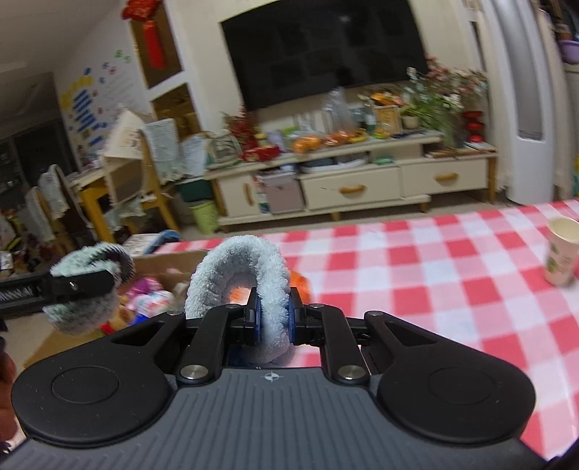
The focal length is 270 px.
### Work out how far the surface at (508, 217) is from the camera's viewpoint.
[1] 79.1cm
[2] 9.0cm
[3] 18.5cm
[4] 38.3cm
4

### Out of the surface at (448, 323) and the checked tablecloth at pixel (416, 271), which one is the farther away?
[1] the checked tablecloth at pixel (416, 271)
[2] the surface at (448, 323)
1

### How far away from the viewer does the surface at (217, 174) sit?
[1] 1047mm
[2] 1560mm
2

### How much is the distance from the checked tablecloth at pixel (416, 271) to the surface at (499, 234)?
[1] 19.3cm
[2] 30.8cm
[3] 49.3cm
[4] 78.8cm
1

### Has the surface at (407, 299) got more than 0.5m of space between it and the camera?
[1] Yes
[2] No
2

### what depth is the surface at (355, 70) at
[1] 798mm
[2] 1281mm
2

